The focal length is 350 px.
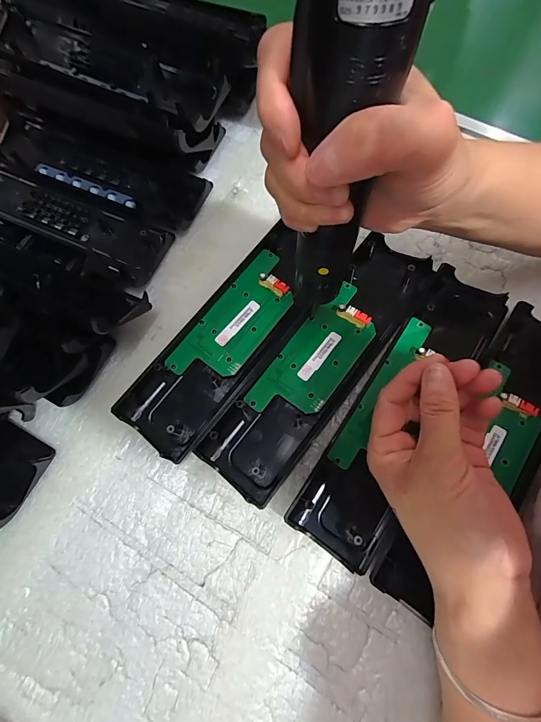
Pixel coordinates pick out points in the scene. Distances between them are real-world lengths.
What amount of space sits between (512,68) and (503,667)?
612mm

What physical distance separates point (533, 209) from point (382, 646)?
298 millimetres

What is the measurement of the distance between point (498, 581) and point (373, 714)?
0.144 metres

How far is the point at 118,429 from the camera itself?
0.289 metres

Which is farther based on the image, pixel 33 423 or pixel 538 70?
pixel 538 70

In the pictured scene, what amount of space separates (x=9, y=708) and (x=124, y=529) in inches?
5.02

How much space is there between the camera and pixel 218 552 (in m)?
0.260

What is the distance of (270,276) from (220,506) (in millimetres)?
195

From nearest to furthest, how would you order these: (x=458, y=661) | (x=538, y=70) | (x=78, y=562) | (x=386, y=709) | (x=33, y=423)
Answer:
(x=458, y=661), (x=386, y=709), (x=78, y=562), (x=33, y=423), (x=538, y=70)

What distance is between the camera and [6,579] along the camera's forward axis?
0.260 m

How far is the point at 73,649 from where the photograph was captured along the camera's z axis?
245 mm

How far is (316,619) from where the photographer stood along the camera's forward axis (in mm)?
247

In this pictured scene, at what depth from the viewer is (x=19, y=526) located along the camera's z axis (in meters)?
0.269

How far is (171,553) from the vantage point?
0.260 m

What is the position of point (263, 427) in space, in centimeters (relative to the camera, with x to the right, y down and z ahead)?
(-0.6, 5.2, 27.9)

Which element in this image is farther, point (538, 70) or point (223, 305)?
point (538, 70)

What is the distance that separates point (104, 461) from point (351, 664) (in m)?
0.230

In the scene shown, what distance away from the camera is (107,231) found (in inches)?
13.30

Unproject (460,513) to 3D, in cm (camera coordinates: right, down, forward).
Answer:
(9.2, 7.3, 17.1)

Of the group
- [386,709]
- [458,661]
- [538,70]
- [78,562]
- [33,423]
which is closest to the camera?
[458,661]

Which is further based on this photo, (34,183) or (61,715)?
(34,183)

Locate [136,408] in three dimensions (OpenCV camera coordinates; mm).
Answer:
(-111, 39, 285)

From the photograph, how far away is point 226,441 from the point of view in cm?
27.6
